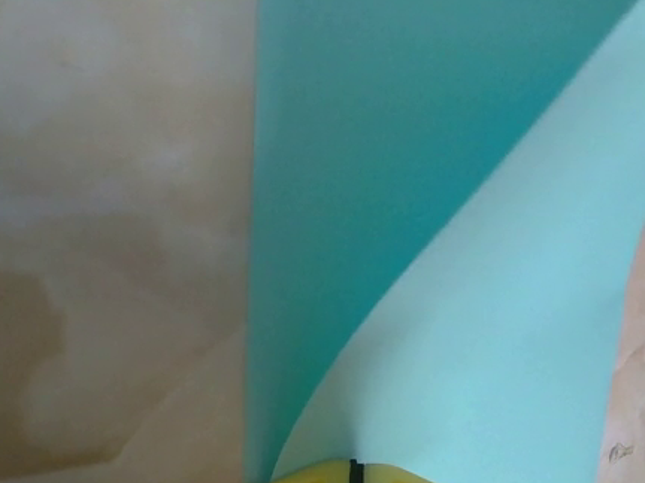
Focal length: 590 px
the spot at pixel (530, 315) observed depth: 11 centimeters
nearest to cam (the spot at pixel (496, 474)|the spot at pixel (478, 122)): The spot at pixel (478, 122)
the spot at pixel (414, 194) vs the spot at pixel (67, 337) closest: The spot at pixel (67, 337)
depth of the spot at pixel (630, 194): 13 centimeters
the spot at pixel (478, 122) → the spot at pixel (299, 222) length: 4 centimeters
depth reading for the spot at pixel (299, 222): 8 centimeters
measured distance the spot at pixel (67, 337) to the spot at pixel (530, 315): 8 centimeters
